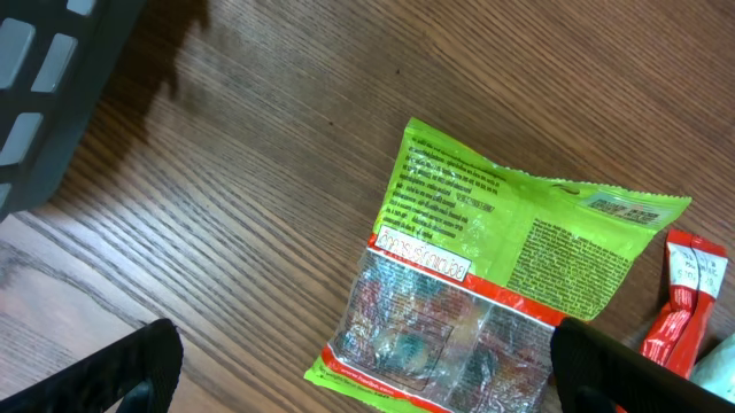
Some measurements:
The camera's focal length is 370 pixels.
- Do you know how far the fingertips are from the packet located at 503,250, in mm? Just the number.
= 116
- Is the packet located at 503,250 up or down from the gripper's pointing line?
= down
